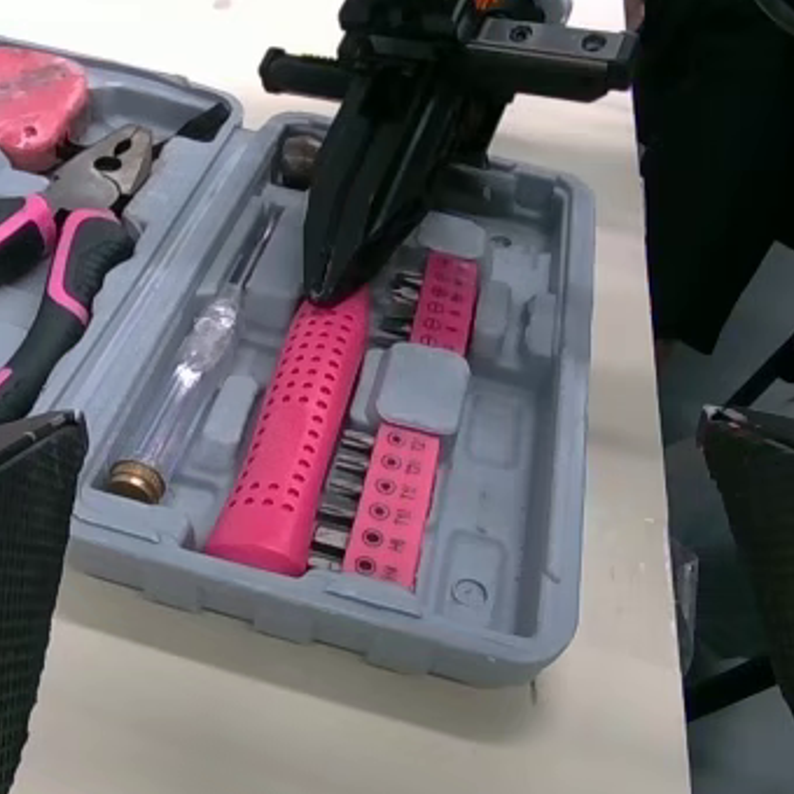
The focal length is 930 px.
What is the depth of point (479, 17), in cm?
24.7
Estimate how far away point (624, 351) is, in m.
0.294
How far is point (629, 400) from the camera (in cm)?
27.8
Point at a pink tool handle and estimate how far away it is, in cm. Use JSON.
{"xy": [262, 531], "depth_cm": 20.4}
